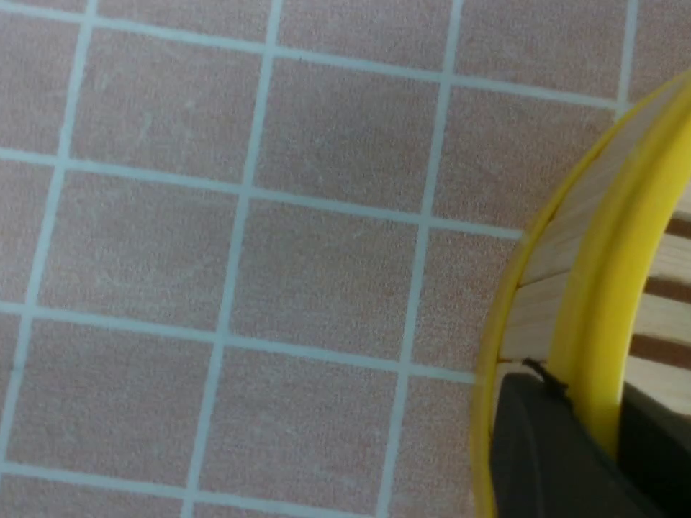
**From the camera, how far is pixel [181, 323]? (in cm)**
16.5 cm

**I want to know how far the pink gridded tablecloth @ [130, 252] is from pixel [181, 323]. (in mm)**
23 mm

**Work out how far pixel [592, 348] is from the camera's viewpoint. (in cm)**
10.8 cm

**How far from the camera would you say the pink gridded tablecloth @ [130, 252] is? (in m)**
0.166 m

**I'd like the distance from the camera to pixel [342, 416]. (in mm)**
167 mm

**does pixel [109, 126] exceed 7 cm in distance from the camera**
Yep

